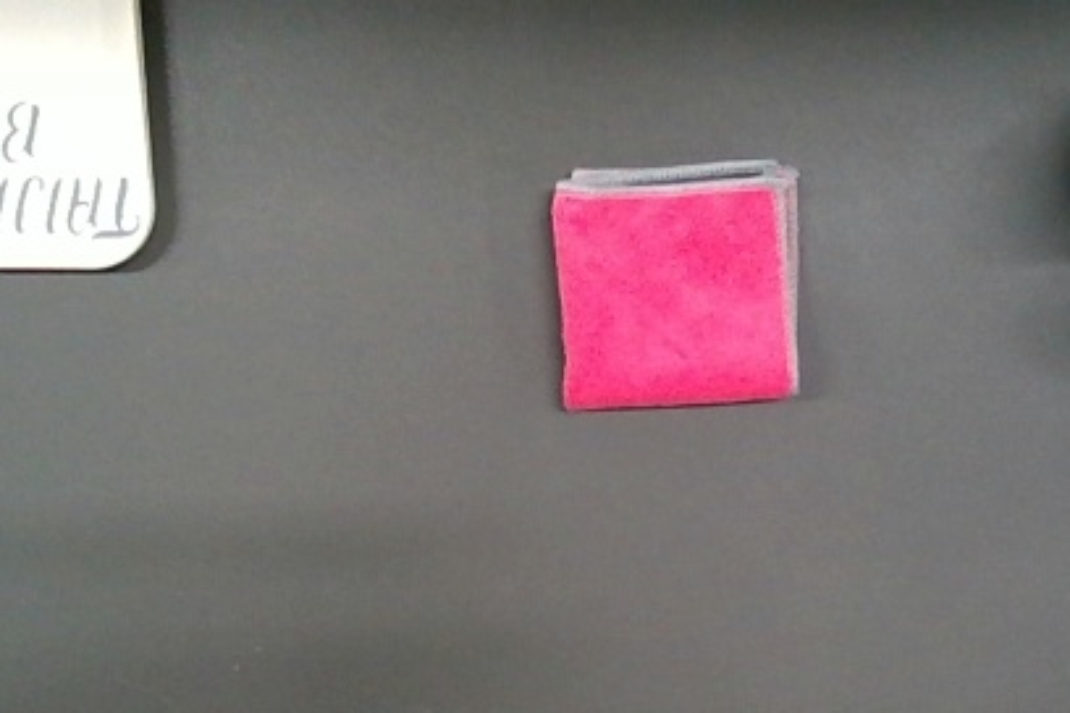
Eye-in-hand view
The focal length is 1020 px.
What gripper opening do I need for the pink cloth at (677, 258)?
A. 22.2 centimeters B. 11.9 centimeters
B. 11.9 centimeters
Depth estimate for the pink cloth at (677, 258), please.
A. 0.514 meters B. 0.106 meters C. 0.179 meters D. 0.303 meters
A. 0.514 meters
